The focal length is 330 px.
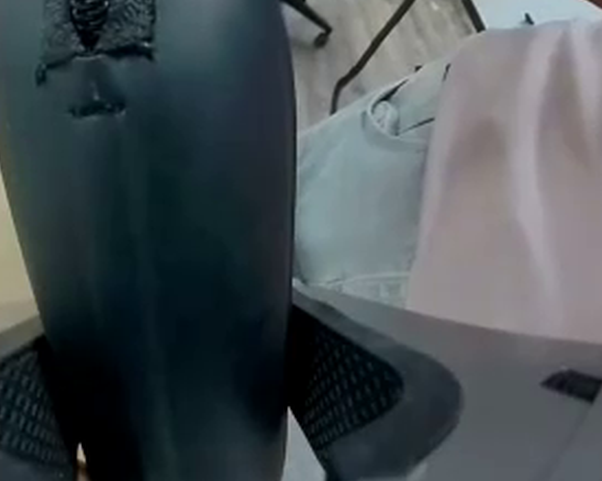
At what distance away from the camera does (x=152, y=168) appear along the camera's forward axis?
0.05 meters

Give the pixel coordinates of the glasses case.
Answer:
[146,233]

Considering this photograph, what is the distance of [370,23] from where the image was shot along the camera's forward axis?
1.50 m

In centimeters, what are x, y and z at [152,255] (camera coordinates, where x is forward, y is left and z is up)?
(5.9, 2.7, -0.4)

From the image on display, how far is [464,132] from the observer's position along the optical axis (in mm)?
176

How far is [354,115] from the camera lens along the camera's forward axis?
255 millimetres

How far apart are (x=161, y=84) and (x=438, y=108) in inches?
6.93

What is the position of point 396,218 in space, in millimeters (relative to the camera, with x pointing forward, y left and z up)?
(227, -61, 13)

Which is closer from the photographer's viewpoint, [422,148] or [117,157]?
[117,157]

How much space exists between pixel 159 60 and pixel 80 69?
1.4 centimetres

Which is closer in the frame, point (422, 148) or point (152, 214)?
point (152, 214)

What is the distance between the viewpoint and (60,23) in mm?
38

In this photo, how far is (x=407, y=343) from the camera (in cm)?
8.8

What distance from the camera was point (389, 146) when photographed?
0.23 metres

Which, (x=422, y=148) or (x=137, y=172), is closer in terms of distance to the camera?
(x=137, y=172)

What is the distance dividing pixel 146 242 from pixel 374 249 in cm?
19.8

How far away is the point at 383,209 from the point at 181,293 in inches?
7.45

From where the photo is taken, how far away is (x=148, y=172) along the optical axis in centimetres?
5.2
